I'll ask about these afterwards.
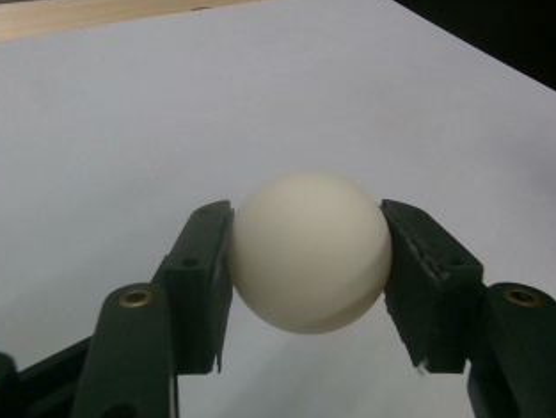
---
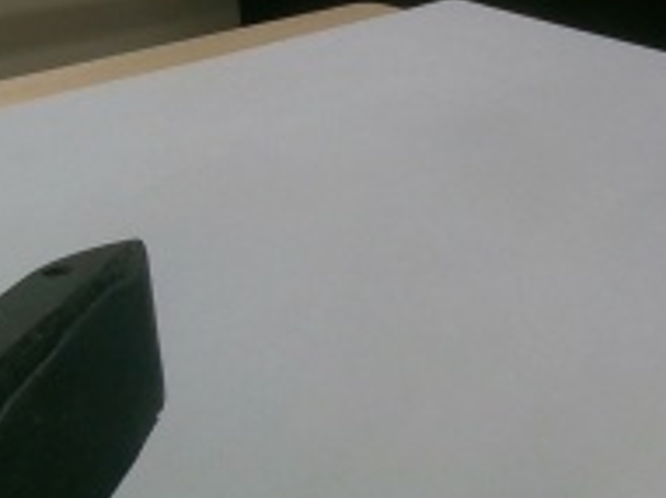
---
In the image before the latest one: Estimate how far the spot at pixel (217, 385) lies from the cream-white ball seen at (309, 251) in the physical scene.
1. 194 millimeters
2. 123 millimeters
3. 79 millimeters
2. 123 millimeters
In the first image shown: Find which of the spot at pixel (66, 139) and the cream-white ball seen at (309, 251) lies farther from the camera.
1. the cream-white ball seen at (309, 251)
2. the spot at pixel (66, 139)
2. the spot at pixel (66, 139)
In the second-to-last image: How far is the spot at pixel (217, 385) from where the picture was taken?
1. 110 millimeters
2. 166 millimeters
2. 166 millimeters
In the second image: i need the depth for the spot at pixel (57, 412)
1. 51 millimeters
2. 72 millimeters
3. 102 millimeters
2. 72 millimeters
